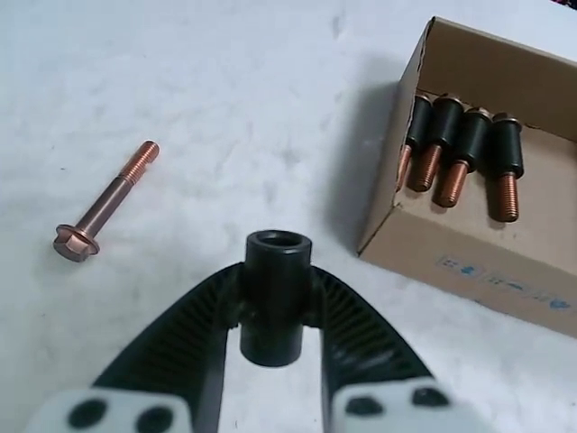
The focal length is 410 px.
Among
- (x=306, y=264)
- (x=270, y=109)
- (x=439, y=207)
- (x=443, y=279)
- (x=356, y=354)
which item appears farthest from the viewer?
(x=270, y=109)

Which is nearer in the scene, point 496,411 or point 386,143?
point 496,411

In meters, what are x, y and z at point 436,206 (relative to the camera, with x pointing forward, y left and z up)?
(0.232, -0.080, 0.006)

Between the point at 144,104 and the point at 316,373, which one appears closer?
the point at 316,373

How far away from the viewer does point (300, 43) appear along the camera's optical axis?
29.7cm

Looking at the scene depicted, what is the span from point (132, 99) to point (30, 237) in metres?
0.100

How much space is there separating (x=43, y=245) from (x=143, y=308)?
0.059 m

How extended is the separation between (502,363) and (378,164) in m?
0.124

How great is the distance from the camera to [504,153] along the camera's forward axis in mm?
240

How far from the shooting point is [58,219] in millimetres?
202

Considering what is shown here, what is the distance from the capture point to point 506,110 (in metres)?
0.273

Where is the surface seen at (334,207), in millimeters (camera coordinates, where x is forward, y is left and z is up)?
(227, -21, 5)

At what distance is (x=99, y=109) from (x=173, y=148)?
52mm

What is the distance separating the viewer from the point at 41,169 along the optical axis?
0.705ft

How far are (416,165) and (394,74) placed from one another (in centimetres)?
9.1

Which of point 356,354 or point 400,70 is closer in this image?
point 356,354

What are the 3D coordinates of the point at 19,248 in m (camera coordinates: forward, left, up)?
(0.192, 0.131, -0.015)

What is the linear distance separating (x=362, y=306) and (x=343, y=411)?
4.0 cm

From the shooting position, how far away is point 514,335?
20.4 cm

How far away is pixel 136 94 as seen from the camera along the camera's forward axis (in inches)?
9.83

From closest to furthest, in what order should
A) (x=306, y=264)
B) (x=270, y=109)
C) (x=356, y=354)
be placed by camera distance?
(x=356, y=354), (x=306, y=264), (x=270, y=109)

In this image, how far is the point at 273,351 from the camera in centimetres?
12.6

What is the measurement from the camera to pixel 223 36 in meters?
0.289
